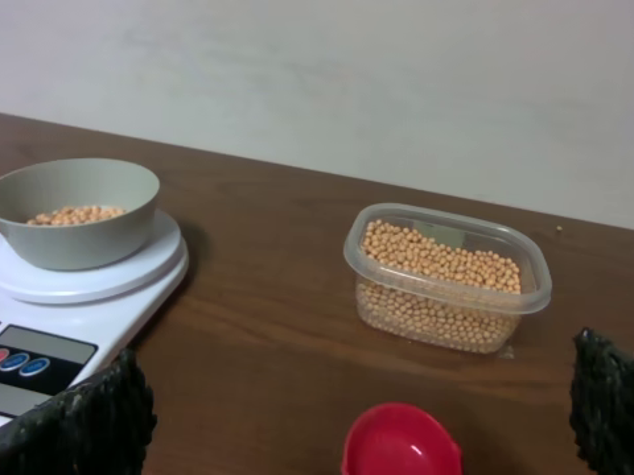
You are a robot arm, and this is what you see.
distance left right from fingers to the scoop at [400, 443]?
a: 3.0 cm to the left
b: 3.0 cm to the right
b
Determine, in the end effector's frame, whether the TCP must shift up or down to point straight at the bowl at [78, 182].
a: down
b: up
a
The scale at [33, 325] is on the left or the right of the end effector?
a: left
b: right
a
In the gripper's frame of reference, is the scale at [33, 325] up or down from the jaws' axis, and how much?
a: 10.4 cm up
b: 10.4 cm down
b
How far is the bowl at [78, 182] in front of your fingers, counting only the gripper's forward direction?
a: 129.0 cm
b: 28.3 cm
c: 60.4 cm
b
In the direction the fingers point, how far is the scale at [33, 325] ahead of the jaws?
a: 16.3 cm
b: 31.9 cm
a
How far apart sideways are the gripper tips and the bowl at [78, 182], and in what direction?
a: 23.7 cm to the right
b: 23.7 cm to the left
b
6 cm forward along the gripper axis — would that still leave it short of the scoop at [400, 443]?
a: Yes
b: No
a
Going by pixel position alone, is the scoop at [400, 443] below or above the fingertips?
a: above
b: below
b
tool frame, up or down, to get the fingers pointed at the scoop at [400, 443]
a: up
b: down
b
